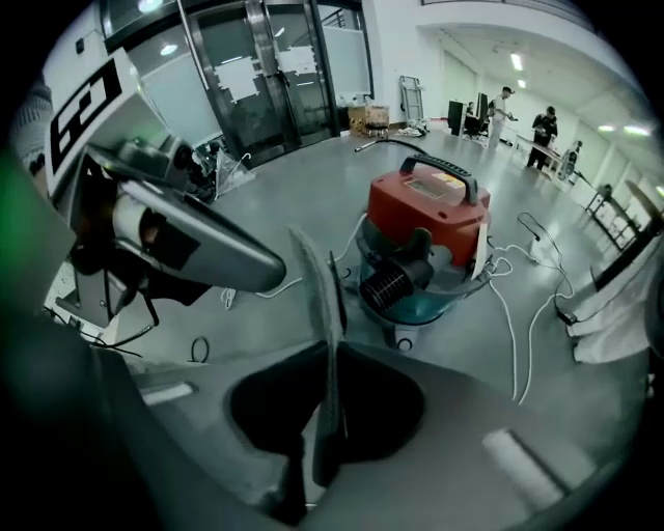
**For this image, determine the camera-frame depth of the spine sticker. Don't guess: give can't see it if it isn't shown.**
can't see it

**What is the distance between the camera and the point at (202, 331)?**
598 mm

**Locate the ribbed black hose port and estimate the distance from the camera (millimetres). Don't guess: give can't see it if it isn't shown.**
(390, 285), 177 mm

